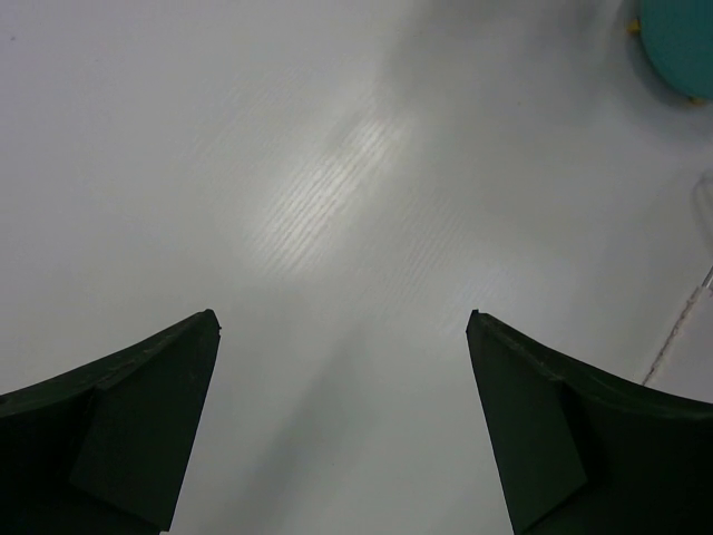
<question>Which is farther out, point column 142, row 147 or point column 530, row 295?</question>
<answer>point column 530, row 295</answer>
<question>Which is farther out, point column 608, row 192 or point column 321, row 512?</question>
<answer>point column 608, row 192</answer>
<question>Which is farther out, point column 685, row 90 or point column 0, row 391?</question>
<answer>point column 685, row 90</answer>
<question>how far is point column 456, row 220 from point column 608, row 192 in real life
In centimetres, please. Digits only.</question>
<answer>14.6</answer>
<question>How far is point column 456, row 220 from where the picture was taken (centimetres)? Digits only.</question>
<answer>34.7</answer>
